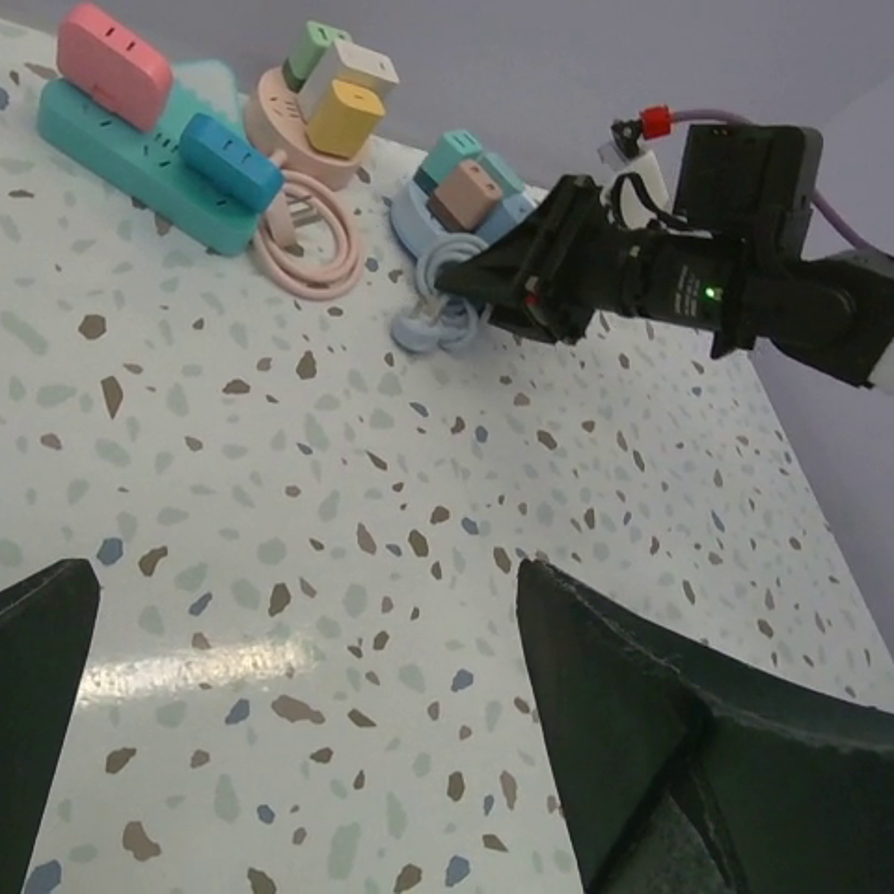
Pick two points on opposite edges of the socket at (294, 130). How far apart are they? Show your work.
Actual size ≈ 9.7 cm
Opposite edges: (251, 94), (350, 179)
Apparent size = √((350 − 251)² + (179 − 94)²) = 130 px
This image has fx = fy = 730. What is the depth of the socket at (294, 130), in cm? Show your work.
Depth = focal length × actual size ÷ apparent size = 730 × 9.7 ÷ 130 = 54.5 cm
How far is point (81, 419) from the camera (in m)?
0.39
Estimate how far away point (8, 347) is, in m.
0.39
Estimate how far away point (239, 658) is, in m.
0.38
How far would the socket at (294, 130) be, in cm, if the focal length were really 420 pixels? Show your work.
Depth = focal length × actual size ÷ apparent size = 420 × 9.7 ÷ 130 = 31.3 cm
